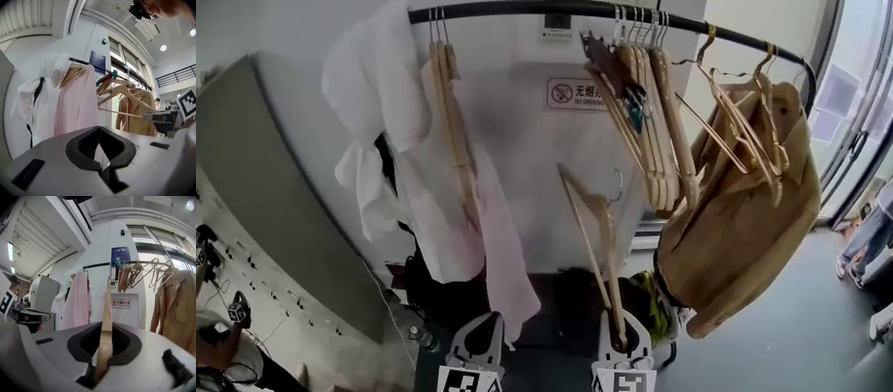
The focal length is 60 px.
Q: The coat rack rail at (97, 265) and the surface at (100, 297): which is further from the camera?
A: The surface at (100, 297).
Q: how far is the surface at (100, 297) from the coat rack rail at (97, 265) in real life
A: 408 mm.
Q: If I'm looking through this camera, how far away is the surface at (104, 274)?
A: 831 mm.
Q: Say the depth of the surface at (95, 254).
A: 1044 mm.
Q: Answer this for the image: the surface at (143, 315) closer to the camera than the surface at (77, 253)?
A: Yes.
